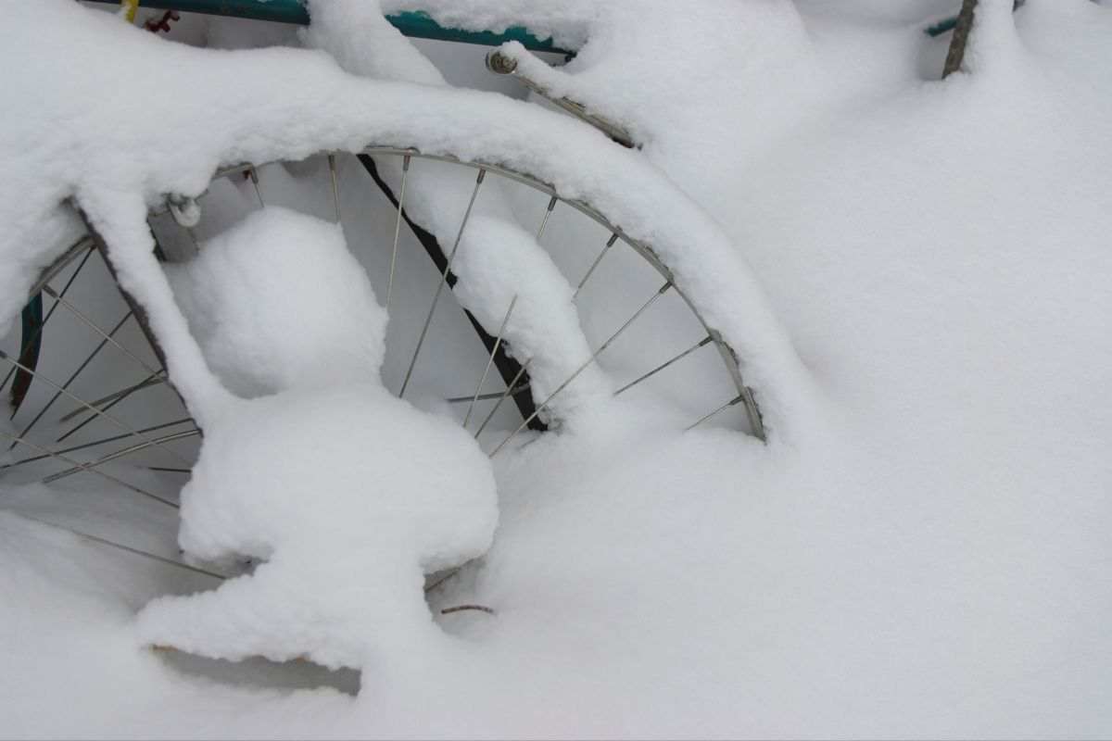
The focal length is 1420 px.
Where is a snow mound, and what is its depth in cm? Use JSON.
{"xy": [313, 461], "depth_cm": 100.9}
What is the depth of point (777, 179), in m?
1.24
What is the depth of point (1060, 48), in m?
1.26
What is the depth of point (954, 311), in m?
1.20
